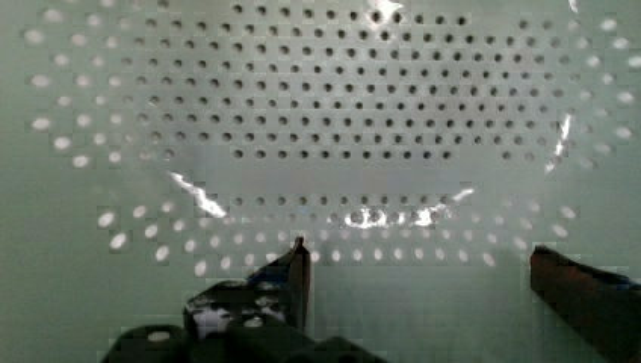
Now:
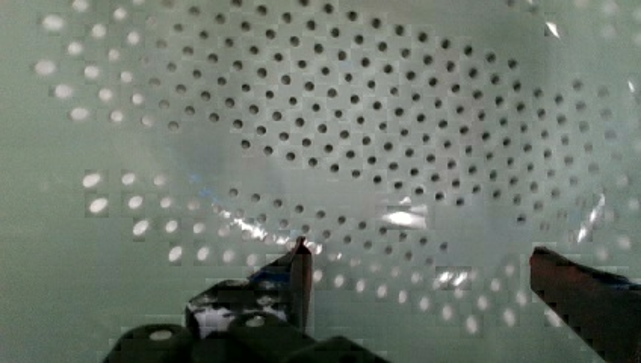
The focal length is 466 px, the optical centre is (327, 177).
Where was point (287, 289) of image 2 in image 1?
on the gripper
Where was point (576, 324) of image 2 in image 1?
on the gripper
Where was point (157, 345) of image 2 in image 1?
on the gripper
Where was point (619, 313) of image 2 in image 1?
on the gripper
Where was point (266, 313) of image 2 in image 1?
on the gripper
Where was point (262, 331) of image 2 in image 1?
on the gripper
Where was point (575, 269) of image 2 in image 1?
on the gripper
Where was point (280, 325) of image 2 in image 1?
on the gripper
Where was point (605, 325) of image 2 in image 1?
on the gripper
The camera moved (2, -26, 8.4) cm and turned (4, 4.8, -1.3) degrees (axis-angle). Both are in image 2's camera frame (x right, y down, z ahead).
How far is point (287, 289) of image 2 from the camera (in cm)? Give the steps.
Match in image 1: it moves with the camera, so can't triangulate
Depth ≈ 12.0 cm
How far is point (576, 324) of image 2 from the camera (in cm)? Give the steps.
Match in image 1: it moves with the camera, so can't triangulate
Depth ≈ 14.3 cm
